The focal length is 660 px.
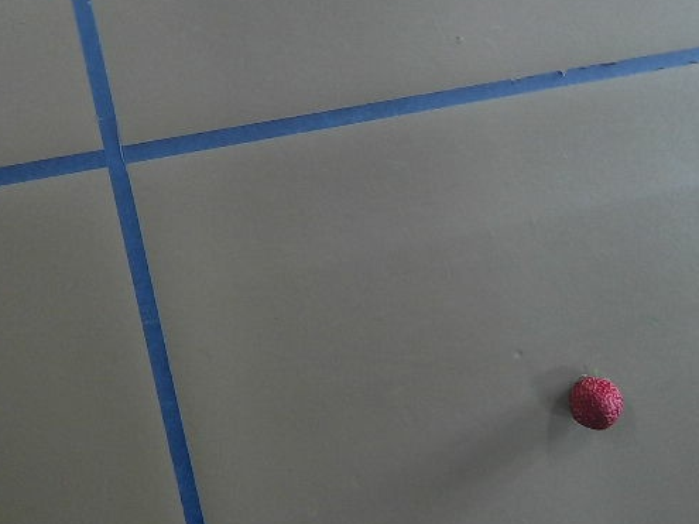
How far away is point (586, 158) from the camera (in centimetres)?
39.7

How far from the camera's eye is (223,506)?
1.227ft

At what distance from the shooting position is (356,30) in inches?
14.84

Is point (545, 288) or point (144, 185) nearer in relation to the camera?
point (144, 185)

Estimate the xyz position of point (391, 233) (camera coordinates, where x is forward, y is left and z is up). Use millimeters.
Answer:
(383, -25, 17)

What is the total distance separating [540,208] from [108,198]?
249mm

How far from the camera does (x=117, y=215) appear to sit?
0.36m

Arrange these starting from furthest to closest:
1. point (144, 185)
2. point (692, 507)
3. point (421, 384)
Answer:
point (692, 507) → point (421, 384) → point (144, 185)

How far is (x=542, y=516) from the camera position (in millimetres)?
400

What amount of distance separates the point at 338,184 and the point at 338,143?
2.4 centimetres

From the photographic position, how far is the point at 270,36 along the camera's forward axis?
0.37 metres

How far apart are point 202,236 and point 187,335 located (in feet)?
0.18

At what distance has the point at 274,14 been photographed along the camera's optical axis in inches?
14.60

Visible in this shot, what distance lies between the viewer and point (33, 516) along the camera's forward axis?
360 millimetres

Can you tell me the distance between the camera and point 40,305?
0.36 metres

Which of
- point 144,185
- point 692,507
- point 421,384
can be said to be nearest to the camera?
point 144,185

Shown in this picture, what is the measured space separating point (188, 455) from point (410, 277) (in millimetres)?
160

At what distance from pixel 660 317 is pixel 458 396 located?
13.8 centimetres

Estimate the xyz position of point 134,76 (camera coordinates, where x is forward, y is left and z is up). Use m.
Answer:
(0.362, 0.118, 0.101)

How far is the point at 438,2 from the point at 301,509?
0.30m

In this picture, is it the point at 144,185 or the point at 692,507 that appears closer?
the point at 144,185

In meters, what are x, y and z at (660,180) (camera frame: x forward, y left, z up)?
(0.404, -0.194, 0.051)

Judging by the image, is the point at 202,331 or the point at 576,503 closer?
the point at 202,331
